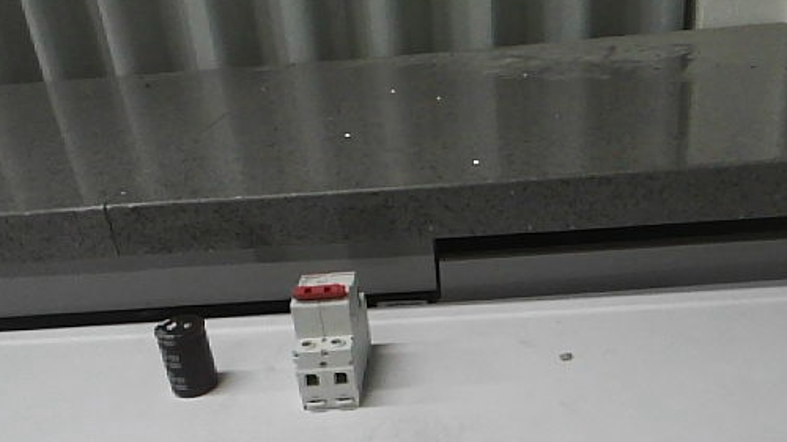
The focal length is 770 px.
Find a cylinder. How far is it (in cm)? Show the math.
Location: (181, 338)
Opposite edges: (175, 316), (199, 394)
Size in the image = √((199 - 175)² + (394 - 316)²) = 82 px
True size ≈ 5.3 cm
Distance = focal length · true size / size in the image = 770 · 5.3 / 82 = 49.8 cm
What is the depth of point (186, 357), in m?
0.494
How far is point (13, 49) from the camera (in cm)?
115.5
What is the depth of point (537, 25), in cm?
111.6
